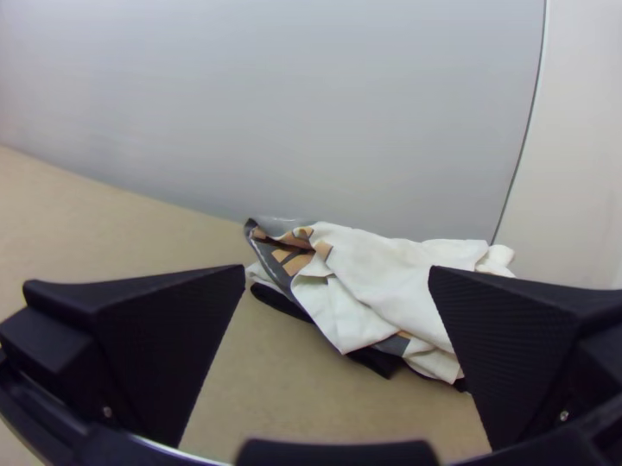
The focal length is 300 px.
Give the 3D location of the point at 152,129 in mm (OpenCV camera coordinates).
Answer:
(-344, -207, 541)

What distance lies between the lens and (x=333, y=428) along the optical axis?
0.200 meters

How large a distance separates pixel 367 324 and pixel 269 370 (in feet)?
0.326

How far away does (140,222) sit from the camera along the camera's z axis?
0.434 meters

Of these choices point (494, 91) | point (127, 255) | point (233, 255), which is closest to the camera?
point (127, 255)

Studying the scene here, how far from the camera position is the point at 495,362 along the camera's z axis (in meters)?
0.062

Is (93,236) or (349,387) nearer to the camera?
(349,387)

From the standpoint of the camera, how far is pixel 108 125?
52.8 centimetres

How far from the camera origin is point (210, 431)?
16.9 centimetres

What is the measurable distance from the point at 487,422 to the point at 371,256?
0.254m

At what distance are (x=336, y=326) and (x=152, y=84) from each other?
0.586 metres

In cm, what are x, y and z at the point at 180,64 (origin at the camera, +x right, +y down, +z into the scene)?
(-28.1, -33.5, 49.7)

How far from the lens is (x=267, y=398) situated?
0.217 m

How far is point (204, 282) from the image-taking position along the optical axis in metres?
0.081

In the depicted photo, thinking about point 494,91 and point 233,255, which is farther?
point 494,91

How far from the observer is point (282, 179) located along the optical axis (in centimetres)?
59.6

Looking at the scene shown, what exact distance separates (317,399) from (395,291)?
0.124 m

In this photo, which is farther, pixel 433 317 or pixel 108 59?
pixel 108 59

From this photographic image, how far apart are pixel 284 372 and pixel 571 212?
0.742 m

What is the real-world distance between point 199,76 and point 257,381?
552 millimetres

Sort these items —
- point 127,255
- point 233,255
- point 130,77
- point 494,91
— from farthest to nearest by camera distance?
1. point 494,91
2. point 130,77
3. point 233,255
4. point 127,255

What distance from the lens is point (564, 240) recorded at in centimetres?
55.0

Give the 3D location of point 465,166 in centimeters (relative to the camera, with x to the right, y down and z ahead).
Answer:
(36.1, -14.9, 61.7)
